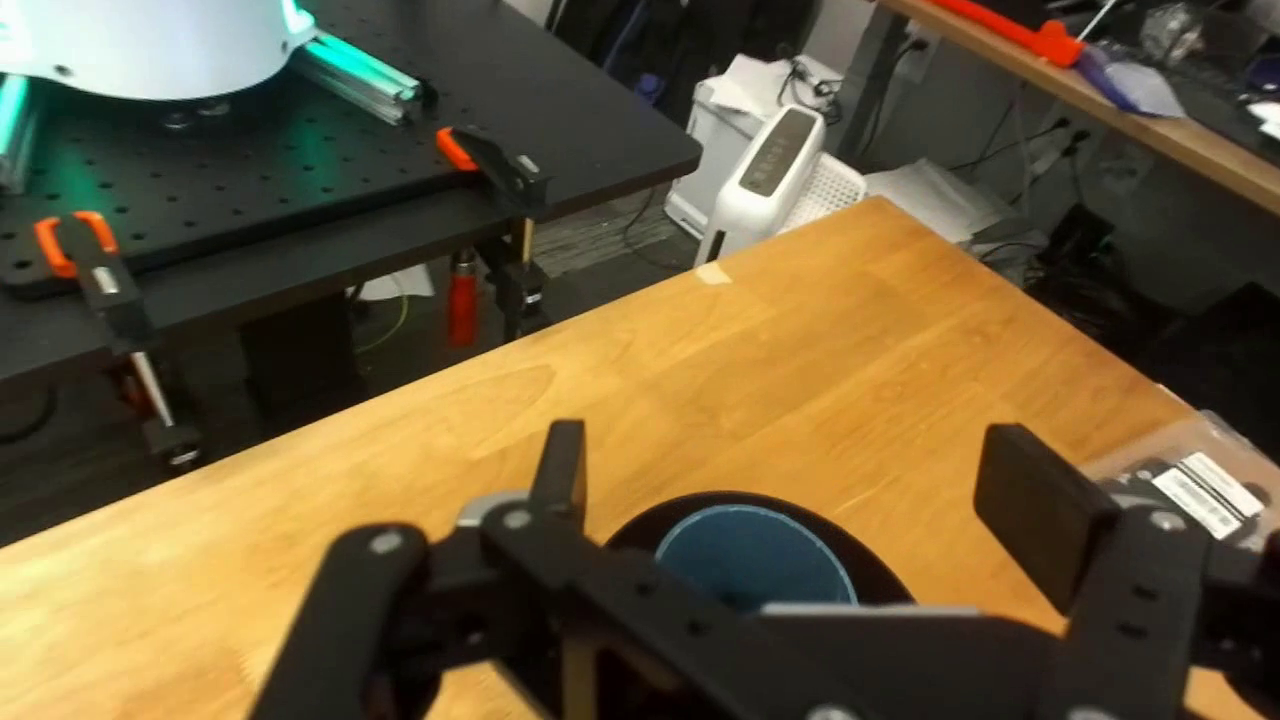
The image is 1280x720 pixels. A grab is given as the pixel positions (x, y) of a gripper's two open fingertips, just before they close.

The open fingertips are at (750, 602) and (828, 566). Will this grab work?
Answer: Yes

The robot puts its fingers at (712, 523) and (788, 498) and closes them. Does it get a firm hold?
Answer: No

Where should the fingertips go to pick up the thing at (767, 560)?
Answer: [[638, 555], [840, 620]]

